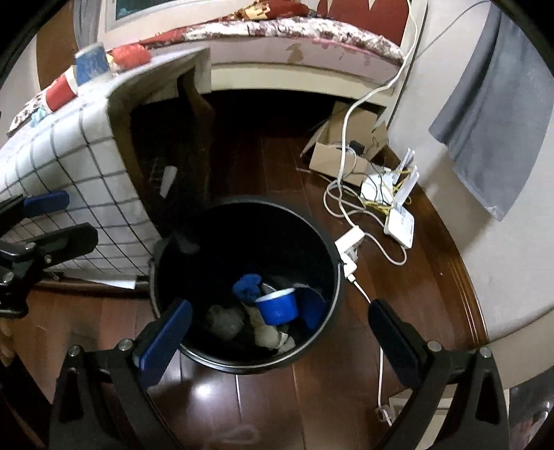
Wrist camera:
Input: Measure the spot at pixel (305, 203) to the spot at pixel (389, 252), straight line. (Unit: cm)
Output: Approximately 29.4cm.
Input: Depth reading at the spot at pixel (389, 252) in cm?
Output: Approximately 56.2cm.
Input: Of the spot at pixel (153, 208) and the spot at pixel (379, 205), which one is farther from the camera?
Output: The spot at pixel (379, 205).
Input: Estimate the camera's range to the spot at pixel (121, 114). (Unit: cm)
Output: Approximately 11.7cm.
Input: What's the distance to the spot at pixel (386, 396) from the camera position in cm?
Output: Approximately 33.9cm.
